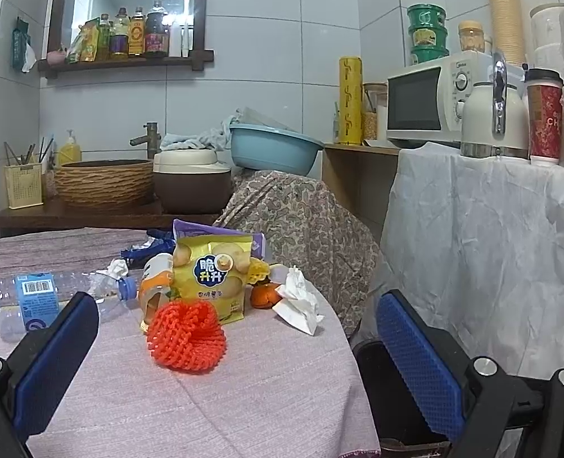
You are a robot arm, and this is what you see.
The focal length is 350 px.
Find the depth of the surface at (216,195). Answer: 99.7 centimeters
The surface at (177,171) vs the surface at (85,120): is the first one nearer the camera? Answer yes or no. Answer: yes
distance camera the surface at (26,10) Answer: 87.6 centimeters
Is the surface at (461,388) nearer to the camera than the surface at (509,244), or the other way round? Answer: the surface at (461,388)
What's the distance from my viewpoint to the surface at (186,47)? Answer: 121.7 centimeters
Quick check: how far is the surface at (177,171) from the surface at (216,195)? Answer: 13.7 centimeters
